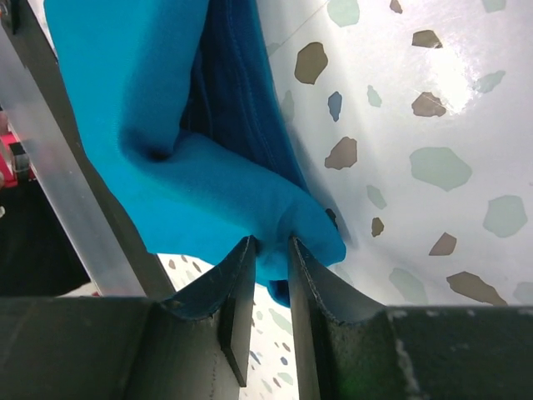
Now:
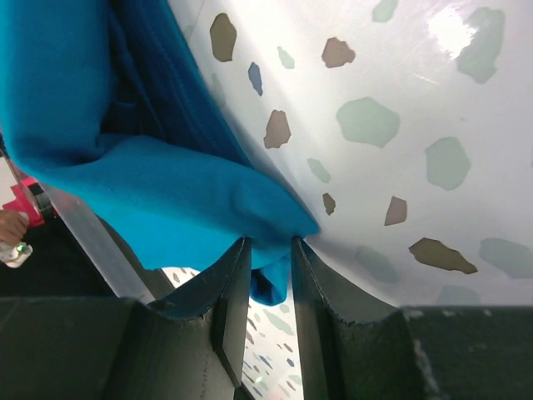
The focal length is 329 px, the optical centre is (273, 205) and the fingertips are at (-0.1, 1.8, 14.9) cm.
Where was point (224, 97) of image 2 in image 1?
[293, 114]
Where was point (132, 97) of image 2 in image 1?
[193, 92]
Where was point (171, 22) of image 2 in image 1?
[258, 36]
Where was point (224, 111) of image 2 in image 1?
[289, 125]
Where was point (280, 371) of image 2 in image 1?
[269, 367]
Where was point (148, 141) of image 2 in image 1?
[207, 142]
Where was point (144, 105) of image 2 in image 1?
[202, 103]
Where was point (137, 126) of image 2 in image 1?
[188, 119]
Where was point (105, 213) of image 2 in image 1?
[125, 194]
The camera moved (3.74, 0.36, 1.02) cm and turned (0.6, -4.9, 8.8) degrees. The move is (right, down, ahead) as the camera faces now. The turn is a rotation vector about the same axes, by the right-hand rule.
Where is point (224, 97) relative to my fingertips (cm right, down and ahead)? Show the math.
In image 1: (293, 114)
Lens distortion: small
Without the rotation = (293, 114) rotated by (-0.6, 4.9, -8.8) degrees = (307, 113)
Parallax in x = 307 - 224 = 83 px
Pixels from centre = 307 - 273 = 34 px
Depth = (focal length × move right - pixels from centre × move ahead) / parallax = (329 × 3.74 - 34 × 1.02) / 83 = (1230.46 - 34.68) / 83 = 1195.78 / 83 = 14.4 cm
Right of the camera = (x - centre x) × depth / focal length = (224 - 273) × 14.4 / 329 = -2.1 cm
Down from the camera = (y - centre y) × depth / focal length = (97 - 205) × 14.4 / 329 = -4.7 cm
From the fingertips = (right, down, depth) - fingertips = (-2.1, -4.7, 14.4) - (-0.1, 1.8, 14.9) = (-2.0, -6.5, -0.5) cm
Would the fingertips close on that exact spot? no
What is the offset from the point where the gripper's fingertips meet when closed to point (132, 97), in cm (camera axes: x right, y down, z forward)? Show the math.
In image 1: (193, 92)
Lens distortion: small
Without the rotation = (193, 92) rotated by (-0.6, 4.9, -8.8) degrees = (207, 109)
Parallax in x = 207 - 132 = 75 px
Pixels from centre = 207 - 273 = -66 px
Depth = (focal length × move right - pixels from centre × move ahead) / parallax = (329 × 3.74 - (-66) × 1.02) / 75 = (1230.46 - (-67.32)) / 75 = 1297.78 / 75 = 17.3 cm
Right of the camera = (x - centre x) × depth / focal length = (132 - 273) × 17.3 / 329 = -7.4 cm
Down from the camera = (y - centre y) × depth / focal length = (97 - 205) × 17.3 / 329 = -5.7 cm
From the fingertips = (right, down, depth) - fingertips = (-7.4, -5.7, 17.3) - (-0.1, 1.8, 14.9) = (-7.3, -7.5, 2.4) cm
Would the fingertips close on that exact spot? no
